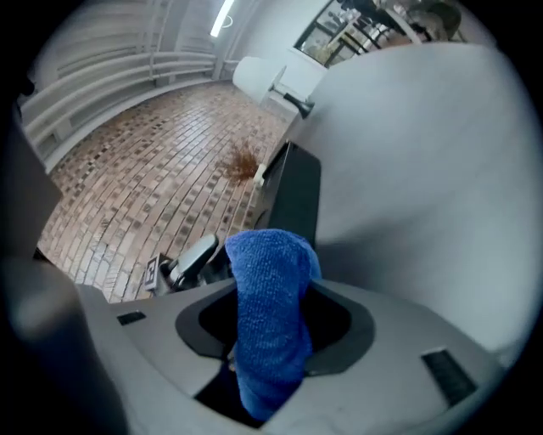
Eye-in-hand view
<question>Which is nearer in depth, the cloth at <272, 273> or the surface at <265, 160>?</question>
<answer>The cloth at <272, 273> is nearer.</answer>
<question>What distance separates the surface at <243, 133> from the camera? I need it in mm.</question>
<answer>Maybe 1215mm.</answer>
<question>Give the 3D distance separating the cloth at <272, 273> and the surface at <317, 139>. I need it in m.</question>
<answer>The distance is about 0.351m.</answer>
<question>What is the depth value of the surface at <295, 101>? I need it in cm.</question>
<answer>The camera is 46.7cm from the surface at <295, 101>.</answer>
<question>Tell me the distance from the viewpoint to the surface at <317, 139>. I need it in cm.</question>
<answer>Around 30.4cm.</answer>
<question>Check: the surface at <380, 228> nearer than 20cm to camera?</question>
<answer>Yes</answer>
